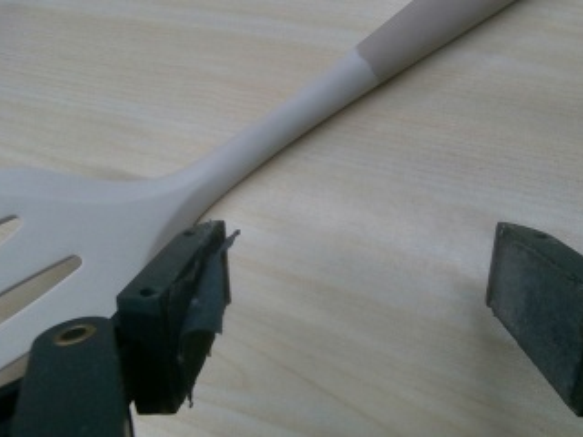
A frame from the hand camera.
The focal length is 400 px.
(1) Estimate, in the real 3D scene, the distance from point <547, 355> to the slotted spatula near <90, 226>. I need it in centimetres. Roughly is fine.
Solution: roughly 14 cm
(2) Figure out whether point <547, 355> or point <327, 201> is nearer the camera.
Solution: point <547, 355>
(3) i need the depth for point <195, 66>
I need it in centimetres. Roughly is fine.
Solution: roughly 18 cm
